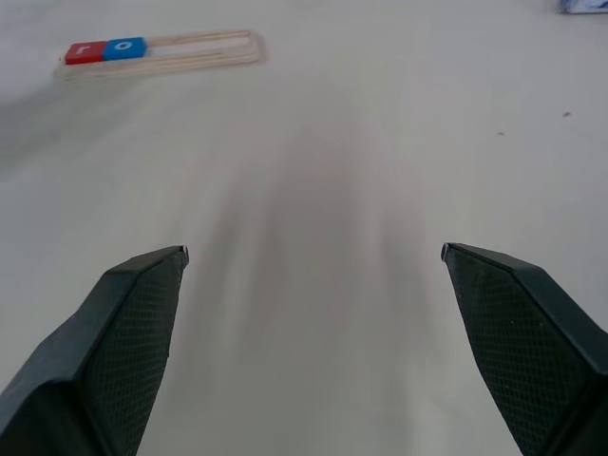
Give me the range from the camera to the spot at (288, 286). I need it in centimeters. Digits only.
17.5

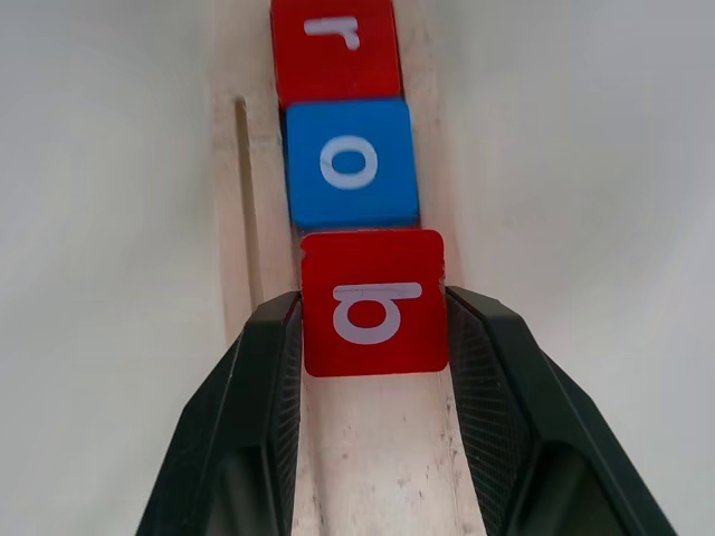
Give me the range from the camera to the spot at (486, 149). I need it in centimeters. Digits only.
11.8

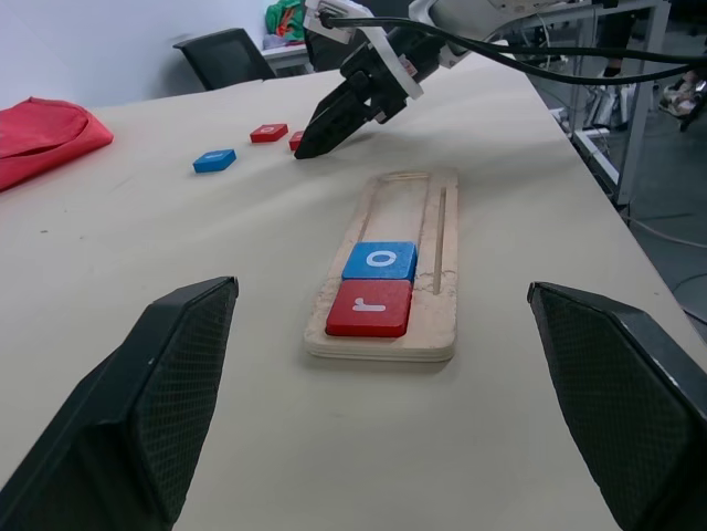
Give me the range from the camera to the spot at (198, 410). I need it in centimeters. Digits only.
7.6

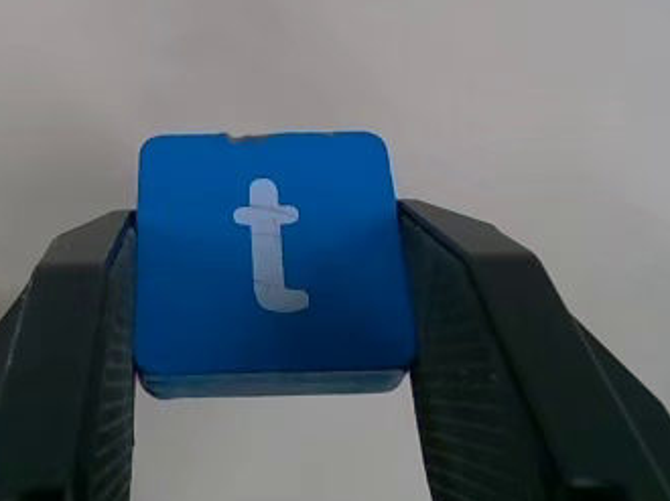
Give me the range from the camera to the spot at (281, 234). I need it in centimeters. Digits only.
9.7

